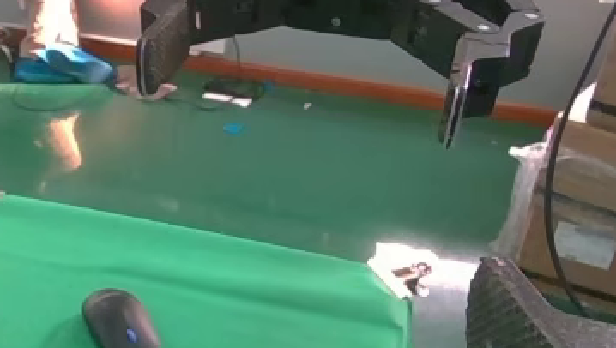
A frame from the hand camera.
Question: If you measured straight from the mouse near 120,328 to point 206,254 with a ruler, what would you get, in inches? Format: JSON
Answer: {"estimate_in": 7.6}

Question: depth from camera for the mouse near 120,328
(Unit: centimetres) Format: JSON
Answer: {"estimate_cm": 72.3}

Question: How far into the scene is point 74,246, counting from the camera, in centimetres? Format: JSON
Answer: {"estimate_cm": 87.5}

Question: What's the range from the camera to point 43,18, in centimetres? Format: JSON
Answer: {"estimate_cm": 357.7}

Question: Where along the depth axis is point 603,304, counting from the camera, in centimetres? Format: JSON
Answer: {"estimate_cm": 212.1}

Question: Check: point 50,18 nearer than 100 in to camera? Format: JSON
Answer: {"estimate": false}

